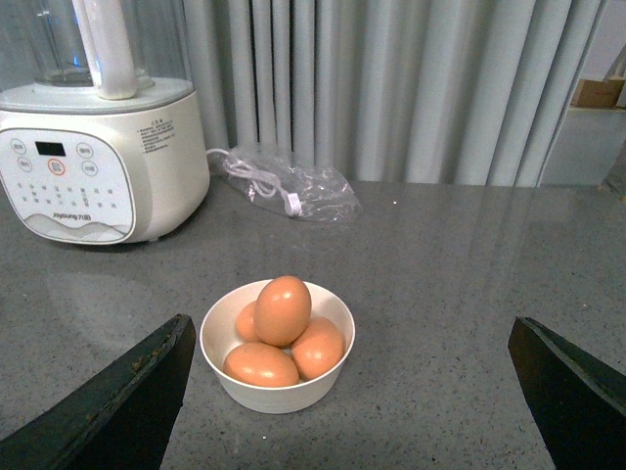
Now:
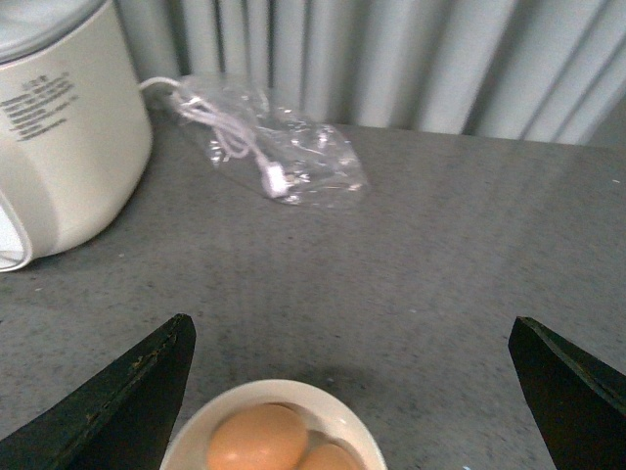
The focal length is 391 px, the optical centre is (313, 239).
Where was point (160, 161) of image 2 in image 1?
[213, 199]
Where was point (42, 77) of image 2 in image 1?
[160, 120]
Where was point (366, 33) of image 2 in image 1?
[358, 114]
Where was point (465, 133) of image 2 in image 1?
[440, 182]
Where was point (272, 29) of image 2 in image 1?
[293, 114]
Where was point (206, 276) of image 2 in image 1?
[243, 256]
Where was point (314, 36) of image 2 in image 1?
[321, 116]
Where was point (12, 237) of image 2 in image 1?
[126, 213]
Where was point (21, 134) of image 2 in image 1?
[145, 149]
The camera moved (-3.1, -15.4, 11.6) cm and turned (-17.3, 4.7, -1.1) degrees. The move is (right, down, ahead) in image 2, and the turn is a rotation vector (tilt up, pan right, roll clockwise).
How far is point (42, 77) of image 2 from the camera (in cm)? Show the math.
Match in image 1: (160, 120)
Lens distortion: small
Without the rotation = (160, 120) rotated by (17.3, -4.7, 1.1) degrees = (97, -40)
Shift in y = -40 - 77 = -117 px
Pixels from centre = -40 - 239 = -279 px
Depth = (focal length * move down - pixels from centre * move ahead) / shift = (391 * (-15.4) - (-279) * 11.6) / (-117) = (-6021.4 - (-3236.4)) / (-117) = -2785 / (-117) = 23.8 cm
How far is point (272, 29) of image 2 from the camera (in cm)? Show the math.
Match in image 1: (293, 114)
Lens distortion: small
Without the rotation = (293, 114) rotated by (17.3, -4.7, 1.1) degrees = (258, -38)
Shift in y = -38 - 29 = -67 px
Pixels from centre = -38 - 239 = -277 px
Depth = (focal length * move down - pixels from centre * move ahead) / shift = (391 * (-15.4) - (-277) * 11.6) / (-67) = (-6021.4 - (-3213.2)) / (-67) = -2808.2 / (-67) = 41.9 cm
